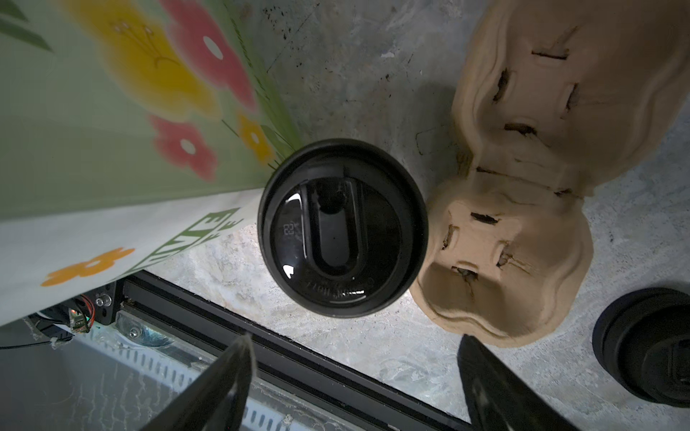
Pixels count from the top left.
To drag the brown pulp cup carrier at [523, 186] away from the takeout coffee at [342, 227], should I pull it leftward in the picture? Format: JSON
Answer: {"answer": "no"}
Is the strip of image to the left of the brown pulp cup carrier at [523, 186] narrower than the strip to its right? Format: JSON
Answer: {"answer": "no"}
